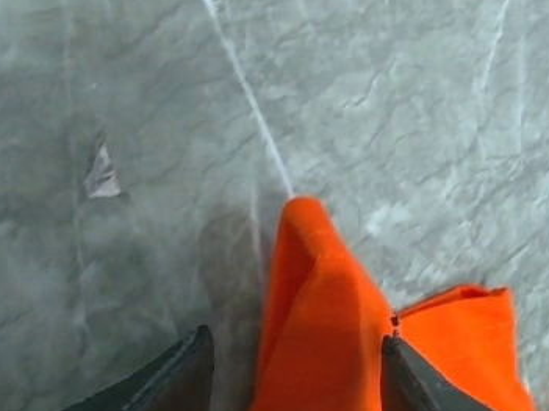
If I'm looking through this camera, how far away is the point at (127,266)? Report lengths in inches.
Somewhere near 5.6 inches.
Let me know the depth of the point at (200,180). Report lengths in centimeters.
Its depth is about 15.5 centimeters.
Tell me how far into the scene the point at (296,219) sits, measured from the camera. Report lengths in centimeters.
Roughly 15.9 centimeters.
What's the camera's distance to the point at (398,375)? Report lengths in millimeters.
I'd say 114 millimeters.
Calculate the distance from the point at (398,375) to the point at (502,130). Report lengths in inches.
5.7 inches or so.
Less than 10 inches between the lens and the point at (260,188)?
yes
